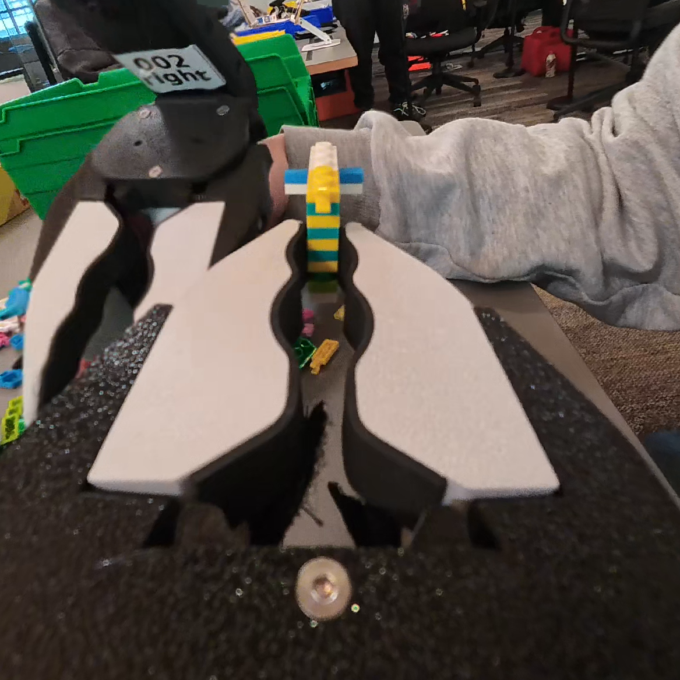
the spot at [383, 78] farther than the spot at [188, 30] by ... 340.7 cm
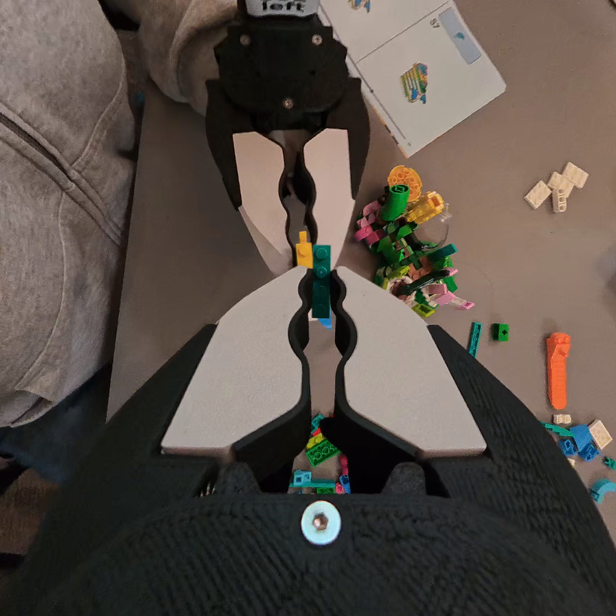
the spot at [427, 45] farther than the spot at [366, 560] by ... 25.0 cm
